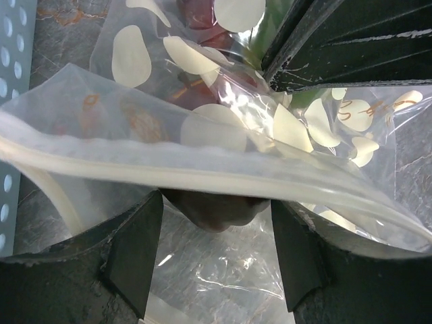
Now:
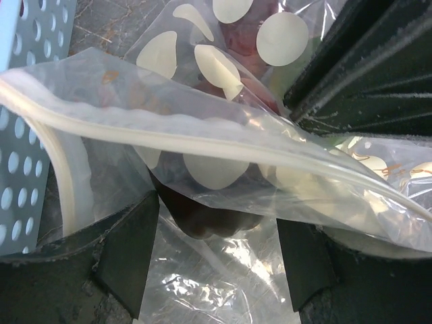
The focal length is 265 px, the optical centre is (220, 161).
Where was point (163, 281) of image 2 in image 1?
hidden
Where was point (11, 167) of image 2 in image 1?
out of view
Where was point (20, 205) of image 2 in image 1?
out of view
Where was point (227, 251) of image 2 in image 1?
hidden
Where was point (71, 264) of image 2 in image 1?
on the gripper
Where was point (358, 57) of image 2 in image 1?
moved
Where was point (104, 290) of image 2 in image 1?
on the gripper
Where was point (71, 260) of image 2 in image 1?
on the gripper
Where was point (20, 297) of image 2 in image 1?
on the gripper
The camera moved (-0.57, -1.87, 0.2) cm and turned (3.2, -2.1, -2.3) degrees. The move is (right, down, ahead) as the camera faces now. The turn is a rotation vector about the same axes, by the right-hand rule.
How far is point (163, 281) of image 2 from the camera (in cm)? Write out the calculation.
Match in image 1: hidden, so can't triangulate
Depth ≈ 16.8 cm
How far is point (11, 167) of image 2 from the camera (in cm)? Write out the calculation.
Match in image 1: out of view, so can't triangulate
Depth ≈ 10.8 cm
